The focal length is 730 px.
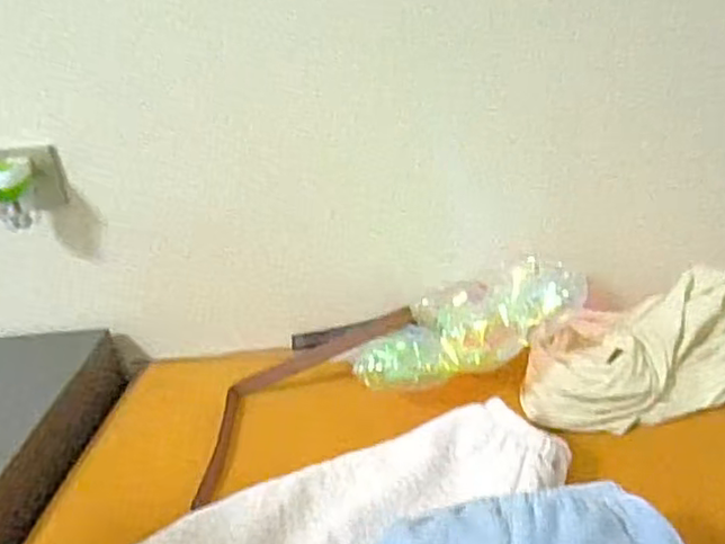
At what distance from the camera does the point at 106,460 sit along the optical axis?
959 millimetres

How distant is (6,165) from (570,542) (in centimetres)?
81.5

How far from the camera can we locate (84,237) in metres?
1.07

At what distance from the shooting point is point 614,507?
21.92 inches

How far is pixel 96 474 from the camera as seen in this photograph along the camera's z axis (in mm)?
937

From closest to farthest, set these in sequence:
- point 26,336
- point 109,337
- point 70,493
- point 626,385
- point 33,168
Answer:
point 626,385
point 70,493
point 33,168
point 109,337
point 26,336

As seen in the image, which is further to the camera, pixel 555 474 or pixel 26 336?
pixel 26 336

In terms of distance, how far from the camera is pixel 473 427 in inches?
30.03

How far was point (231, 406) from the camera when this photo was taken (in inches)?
36.80

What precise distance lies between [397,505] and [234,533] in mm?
154

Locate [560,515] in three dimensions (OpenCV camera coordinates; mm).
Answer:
(150, 184, 549)

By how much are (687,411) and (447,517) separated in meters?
0.40

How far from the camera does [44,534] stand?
33.33 inches

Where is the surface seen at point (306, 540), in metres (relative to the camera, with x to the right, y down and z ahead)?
(-0.050, 0.248, 0.693)

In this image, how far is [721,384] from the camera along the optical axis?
2.675ft

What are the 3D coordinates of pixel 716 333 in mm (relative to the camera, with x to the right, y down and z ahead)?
(419, 74, 836)

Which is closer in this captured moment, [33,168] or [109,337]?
[33,168]

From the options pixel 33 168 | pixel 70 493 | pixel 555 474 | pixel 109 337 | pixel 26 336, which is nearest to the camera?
pixel 555 474

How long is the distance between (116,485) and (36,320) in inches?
17.91

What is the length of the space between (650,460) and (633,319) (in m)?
0.19

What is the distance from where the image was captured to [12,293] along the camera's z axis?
126.3 centimetres

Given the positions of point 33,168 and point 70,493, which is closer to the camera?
point 70,493

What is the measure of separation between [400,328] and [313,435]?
18.1 cm
